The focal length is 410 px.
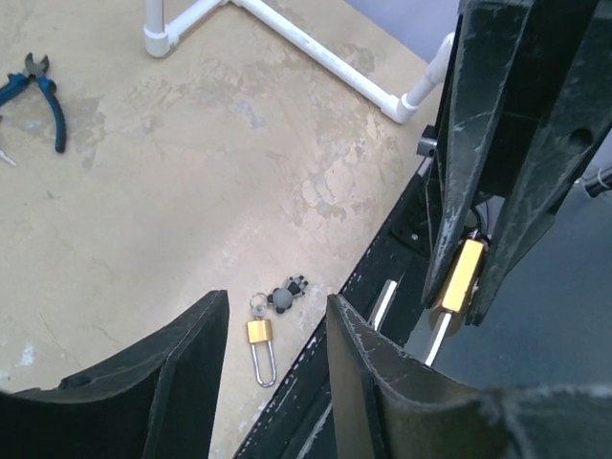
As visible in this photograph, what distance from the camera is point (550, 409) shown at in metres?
0.034

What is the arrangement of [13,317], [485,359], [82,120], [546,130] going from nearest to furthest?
[546,130], [13,317], [82,120], [485,359]

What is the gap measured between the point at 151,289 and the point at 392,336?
0.320 m

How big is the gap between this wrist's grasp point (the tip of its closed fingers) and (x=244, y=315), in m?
0.386

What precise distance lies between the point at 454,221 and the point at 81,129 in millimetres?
540

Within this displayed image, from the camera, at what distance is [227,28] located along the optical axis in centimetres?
68.2

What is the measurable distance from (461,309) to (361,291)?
422 millimetres

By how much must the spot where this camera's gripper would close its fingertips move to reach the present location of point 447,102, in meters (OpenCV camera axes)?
(0.075, -0.083, 0.039)

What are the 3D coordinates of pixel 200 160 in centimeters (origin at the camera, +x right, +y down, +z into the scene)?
(-15.0, -9.8, 58.1)

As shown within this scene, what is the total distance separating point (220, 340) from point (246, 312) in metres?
0.403

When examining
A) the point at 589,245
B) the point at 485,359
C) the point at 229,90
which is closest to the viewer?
the point at 485,359

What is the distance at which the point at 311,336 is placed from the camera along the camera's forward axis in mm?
534

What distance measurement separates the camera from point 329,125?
26.40 inches

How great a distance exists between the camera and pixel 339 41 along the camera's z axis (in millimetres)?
749

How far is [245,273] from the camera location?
21.25 inches

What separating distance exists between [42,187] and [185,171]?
17.7 centimetres

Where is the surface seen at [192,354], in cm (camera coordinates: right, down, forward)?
(-2.6, 2.9, 9.4)

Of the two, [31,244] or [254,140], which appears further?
[254,140]

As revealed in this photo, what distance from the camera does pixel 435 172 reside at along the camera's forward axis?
219 mm

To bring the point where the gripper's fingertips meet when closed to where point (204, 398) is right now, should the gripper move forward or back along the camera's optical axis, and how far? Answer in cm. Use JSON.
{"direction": "back", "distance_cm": 4.1}

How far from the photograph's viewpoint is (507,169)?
0.192 metres

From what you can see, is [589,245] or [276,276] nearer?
[276,276]

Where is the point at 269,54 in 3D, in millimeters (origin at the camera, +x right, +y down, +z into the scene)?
(-62, -292, 688)

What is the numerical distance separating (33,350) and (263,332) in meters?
0.254

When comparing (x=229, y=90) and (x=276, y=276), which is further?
(x=229, y=90)

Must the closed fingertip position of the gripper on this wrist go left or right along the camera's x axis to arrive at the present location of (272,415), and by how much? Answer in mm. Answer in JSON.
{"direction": "left", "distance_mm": 29}

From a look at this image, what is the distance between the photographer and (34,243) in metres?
0.477
